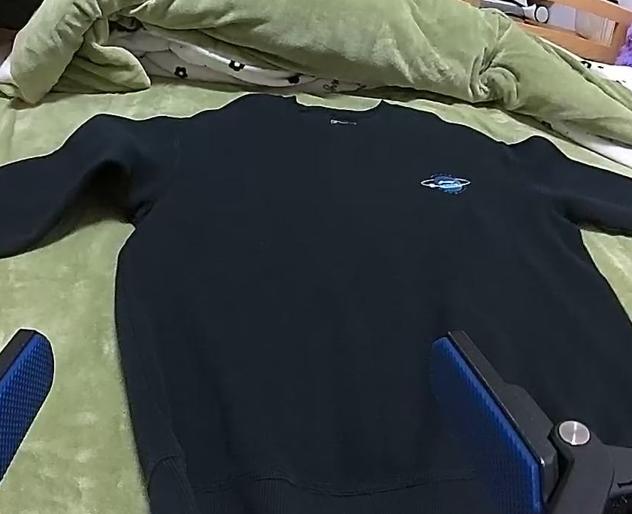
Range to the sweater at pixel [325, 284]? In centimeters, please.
roughly 42.5 centimeters
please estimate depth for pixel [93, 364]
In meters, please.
roughly 0.321 meters
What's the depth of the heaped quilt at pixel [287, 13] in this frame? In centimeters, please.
roughly 67.2 centimeters
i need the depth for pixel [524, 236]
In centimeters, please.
roughly 51.3 centimeters
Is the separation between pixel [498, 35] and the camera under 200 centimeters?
yes
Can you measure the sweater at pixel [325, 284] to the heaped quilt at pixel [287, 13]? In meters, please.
roughly 0.484 meters
